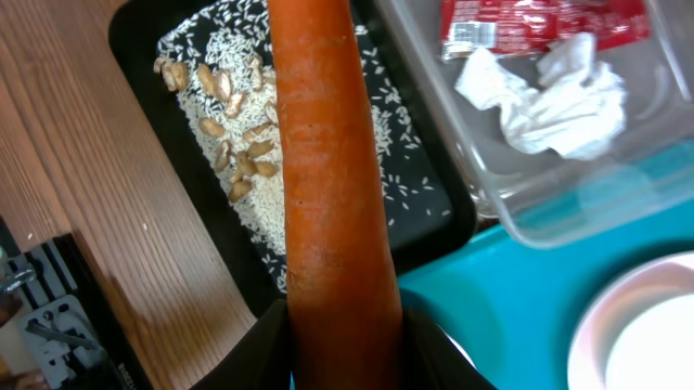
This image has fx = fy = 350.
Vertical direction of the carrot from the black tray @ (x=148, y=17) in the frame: down
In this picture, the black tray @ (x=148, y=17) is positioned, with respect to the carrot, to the left.
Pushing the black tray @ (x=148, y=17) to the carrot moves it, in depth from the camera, closer
